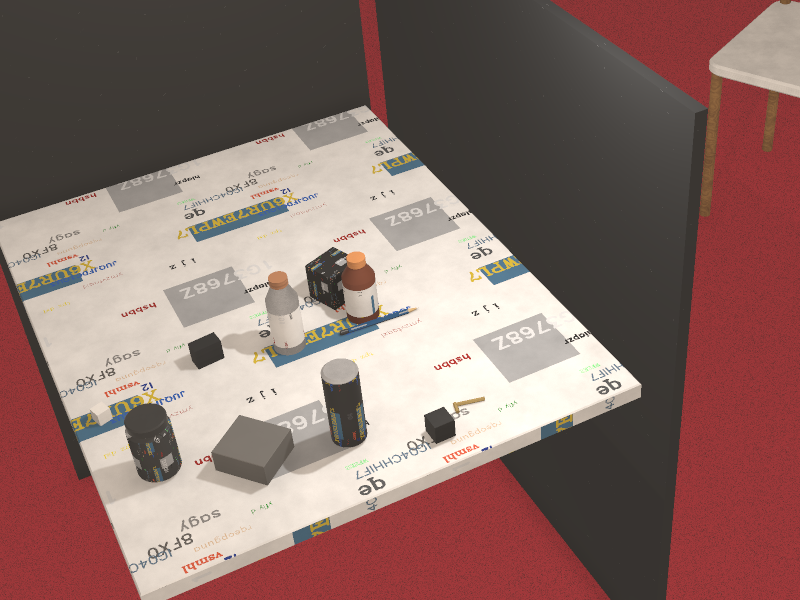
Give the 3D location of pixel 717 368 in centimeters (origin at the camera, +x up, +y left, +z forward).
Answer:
(-16.0, -74.0, 284.9)

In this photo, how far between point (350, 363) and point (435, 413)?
0.152 meters

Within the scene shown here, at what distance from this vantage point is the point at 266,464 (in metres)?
1.706

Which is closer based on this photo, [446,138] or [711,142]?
[446,138]

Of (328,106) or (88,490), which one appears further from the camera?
(88,490)

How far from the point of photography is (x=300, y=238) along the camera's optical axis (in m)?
2.183

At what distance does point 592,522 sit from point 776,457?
0.540 meters

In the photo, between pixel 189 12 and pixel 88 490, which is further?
pixel 88 490

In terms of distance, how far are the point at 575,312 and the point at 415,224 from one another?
1.090ft

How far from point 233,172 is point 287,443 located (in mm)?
783

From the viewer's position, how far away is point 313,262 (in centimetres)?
201.2

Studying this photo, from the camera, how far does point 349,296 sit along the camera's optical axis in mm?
1952

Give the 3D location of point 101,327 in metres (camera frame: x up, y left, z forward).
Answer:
(-0.046, 0.497, 2.033)

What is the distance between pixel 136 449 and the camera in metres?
1.702

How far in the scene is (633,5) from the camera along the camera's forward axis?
4321 millimetres

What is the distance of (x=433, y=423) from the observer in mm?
1747

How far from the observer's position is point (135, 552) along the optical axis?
1.650 metres
